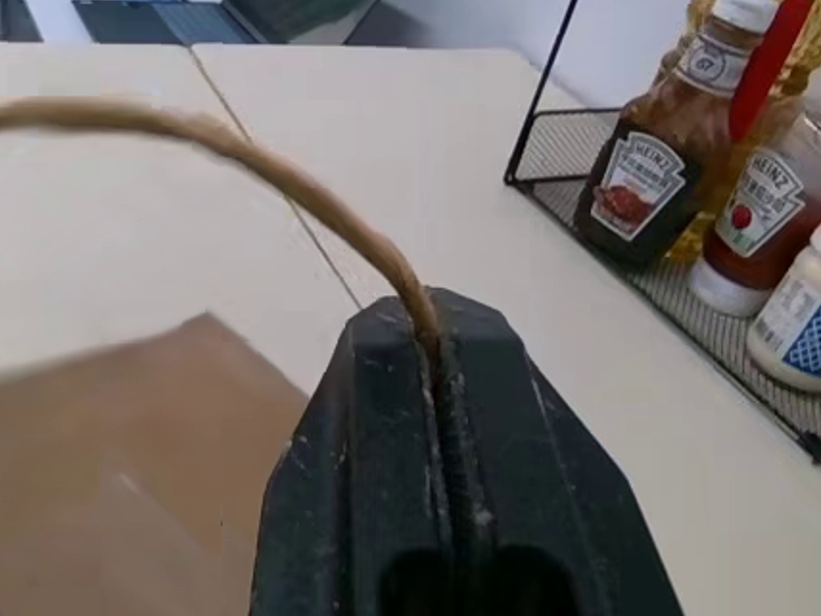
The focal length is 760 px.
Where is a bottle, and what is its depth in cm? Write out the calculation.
Position in the image: (662, 158)
Opposite edges: (637, 99), (730, 149)
Size in pixels = sqrt((730 - 637)**2 + (149 - 99)**2) = 106 px
Real size ~ 6.5 cm
Distance = focal length * real size / size in pixels = 760 * 6.5 / 106 = 46.6 cm
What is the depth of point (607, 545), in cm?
6.0
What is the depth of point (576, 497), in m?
0.063
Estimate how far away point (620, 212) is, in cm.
51.4
